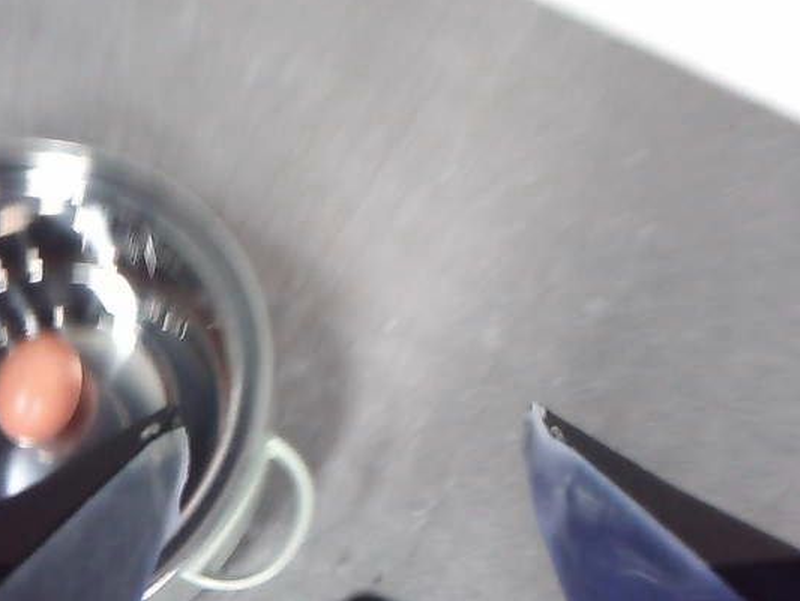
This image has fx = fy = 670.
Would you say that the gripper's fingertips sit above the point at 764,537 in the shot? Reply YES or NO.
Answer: YES
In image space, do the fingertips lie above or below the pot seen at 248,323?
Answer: below
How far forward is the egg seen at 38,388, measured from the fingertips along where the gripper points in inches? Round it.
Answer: 8 in
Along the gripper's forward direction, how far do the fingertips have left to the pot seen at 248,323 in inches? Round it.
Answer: 7 in
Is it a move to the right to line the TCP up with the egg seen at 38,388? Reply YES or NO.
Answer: NO
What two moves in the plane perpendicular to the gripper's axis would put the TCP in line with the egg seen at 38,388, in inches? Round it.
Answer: left by 7 in, down by 4 in
